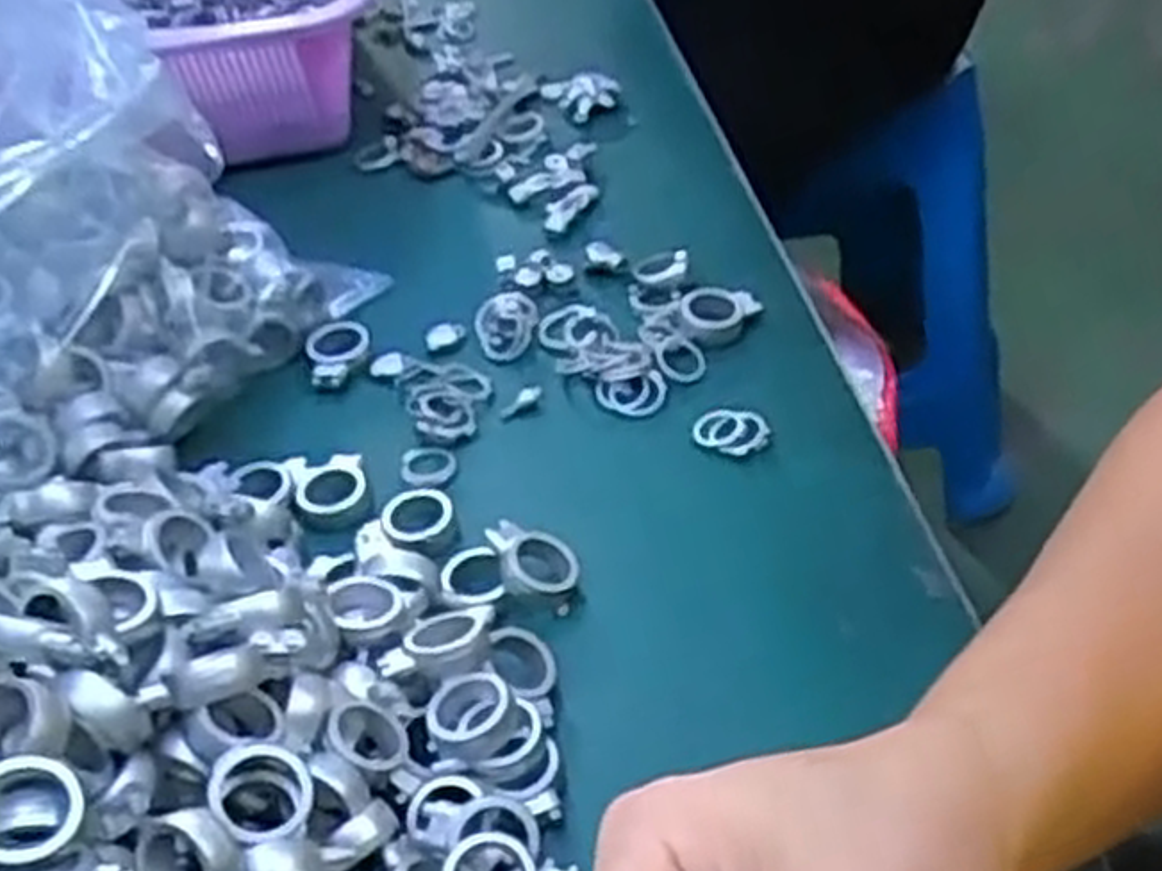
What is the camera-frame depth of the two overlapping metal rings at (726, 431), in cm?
50.4
